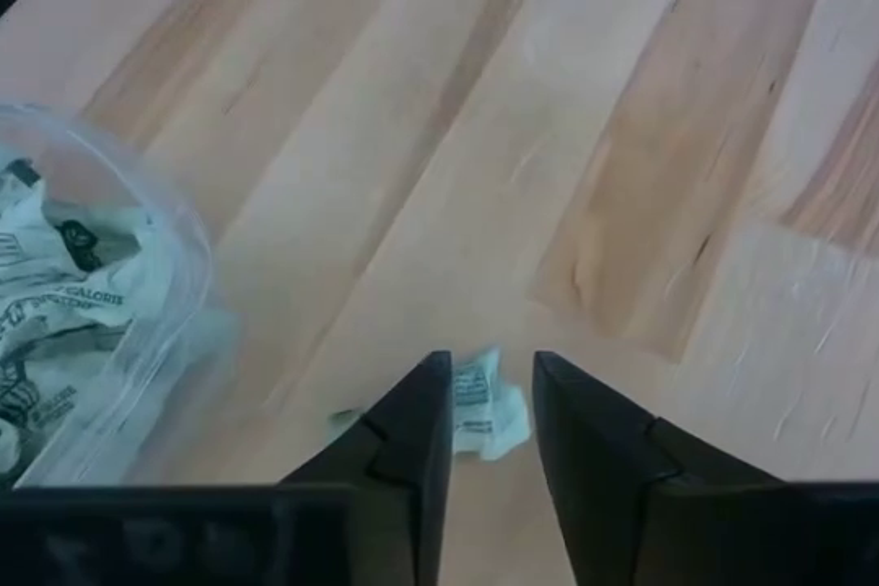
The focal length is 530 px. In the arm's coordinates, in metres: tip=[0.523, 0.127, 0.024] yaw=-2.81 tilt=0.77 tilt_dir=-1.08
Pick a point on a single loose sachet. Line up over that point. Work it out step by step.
Single loose sachet: at (482, 406)
Where the gripper would land: (506, 397)
Gap right in the image ≈ -0.005 m
Gap up in the image ≈ -0.002 m
Image right, in the arm's axes = (cos(yaw), sin(yaw)) = (cos(-2.81), sin(-2.81)) = (-0.946, -0.326)
Image up, in the arm's axes = (-sin(yaw), cos(yaw)) = (0.326, -0.946)
Move = gap right * image right + gap up * image up = -0.005 * (-0.946, -0.326) + (-0.002) * (0.326, -0.946) = (0.004, 0.004) m
Goal = tip + move = (0.523, 0.127) + (0.004, 0.004) = (0.527, 0.131) m
Length of the move = sqrt(0.004^2 + 0.004^2) = 0.006 m
Already lined up (within 0.02 m)? 0.006 < 0.02, so yes
